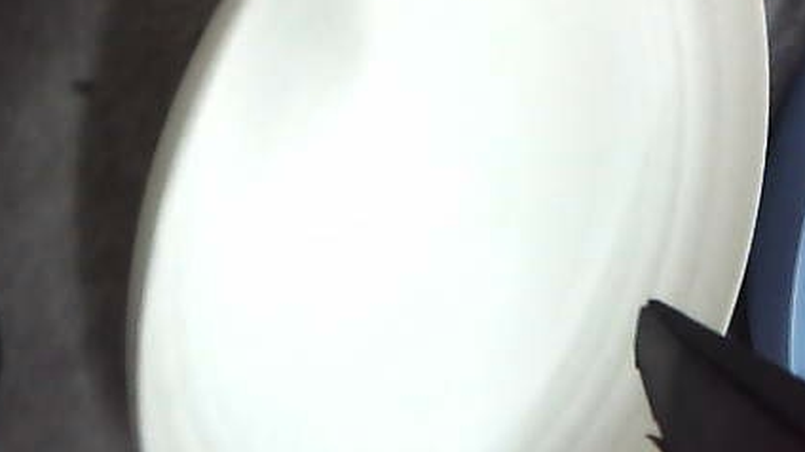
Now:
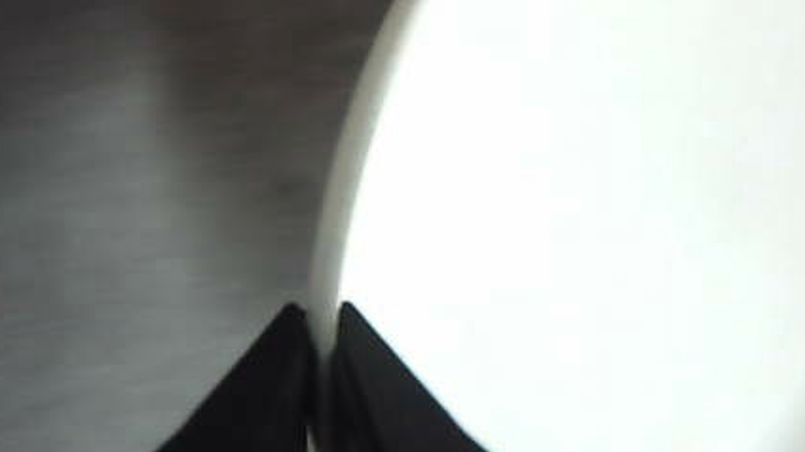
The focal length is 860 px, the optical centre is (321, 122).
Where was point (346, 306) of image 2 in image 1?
on the gripper
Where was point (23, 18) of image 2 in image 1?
out of view
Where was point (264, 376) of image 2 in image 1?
on the gripper
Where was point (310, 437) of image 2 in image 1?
on the gripper
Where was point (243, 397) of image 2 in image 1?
on the gripper
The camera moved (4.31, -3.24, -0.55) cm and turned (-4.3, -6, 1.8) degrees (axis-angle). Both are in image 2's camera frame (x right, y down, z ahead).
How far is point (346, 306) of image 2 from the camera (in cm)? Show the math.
Same point in image 1: it moves with the camera, so can't triangulate
Estimated depth ≈ 10.9 cm
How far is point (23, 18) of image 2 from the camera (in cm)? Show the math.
Same point in image 1: out of view, so can't triangulate
Estimated depth ≈ 15.6 cm
